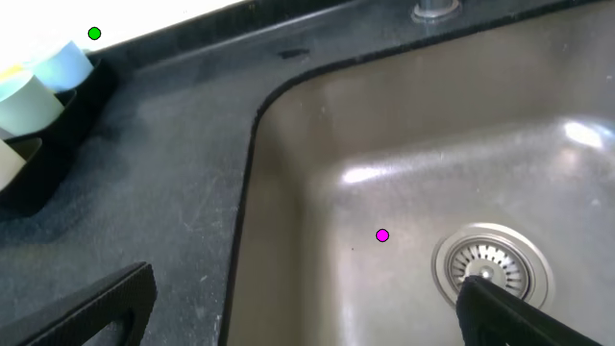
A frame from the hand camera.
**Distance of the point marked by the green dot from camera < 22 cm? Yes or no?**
no

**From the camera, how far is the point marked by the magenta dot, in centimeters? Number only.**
42.9

